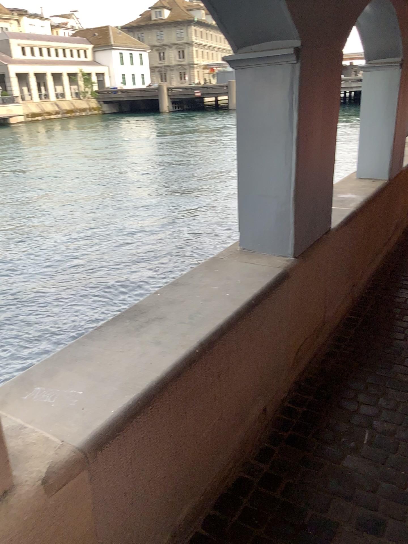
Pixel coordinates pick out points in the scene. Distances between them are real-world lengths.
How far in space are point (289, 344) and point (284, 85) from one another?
1.19 meters

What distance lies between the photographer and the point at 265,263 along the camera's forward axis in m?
2.18

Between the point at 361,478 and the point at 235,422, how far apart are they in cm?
56

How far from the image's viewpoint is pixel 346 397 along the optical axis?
230cm

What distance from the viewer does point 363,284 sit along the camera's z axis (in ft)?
10.5

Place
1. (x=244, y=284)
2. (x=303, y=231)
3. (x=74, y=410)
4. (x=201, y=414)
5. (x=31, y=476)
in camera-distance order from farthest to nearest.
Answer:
1. (x=303, y=231)
2. (x=244, y=284)
3. (x=201, y=414)
4. (x=74, y=410)
5. (x=31, y=476)

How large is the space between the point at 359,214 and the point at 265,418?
149 centimetres

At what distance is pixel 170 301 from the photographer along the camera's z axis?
184 cm

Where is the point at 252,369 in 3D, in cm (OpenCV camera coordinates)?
(20, 42, 184)

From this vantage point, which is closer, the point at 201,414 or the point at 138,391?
the point at 138,391

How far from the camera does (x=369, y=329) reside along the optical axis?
2926 mm

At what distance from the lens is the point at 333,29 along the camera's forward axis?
2031mm

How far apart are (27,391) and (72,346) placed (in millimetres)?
306

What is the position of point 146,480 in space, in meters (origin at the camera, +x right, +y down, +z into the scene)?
(-0.17, 0.63, 1.33)

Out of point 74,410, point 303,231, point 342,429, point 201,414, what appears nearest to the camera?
point 74,410

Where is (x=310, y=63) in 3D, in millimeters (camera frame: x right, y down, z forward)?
(471, -888, 1990)

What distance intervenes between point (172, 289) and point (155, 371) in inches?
24.6

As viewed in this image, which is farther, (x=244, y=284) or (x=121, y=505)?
(x=244, y=284)

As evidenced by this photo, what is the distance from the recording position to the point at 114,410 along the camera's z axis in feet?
4.03

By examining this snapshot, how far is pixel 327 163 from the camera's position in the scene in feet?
7.48

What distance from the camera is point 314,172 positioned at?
2.21 m

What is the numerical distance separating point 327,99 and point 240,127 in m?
0.43

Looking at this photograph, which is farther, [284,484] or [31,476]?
[284,484]
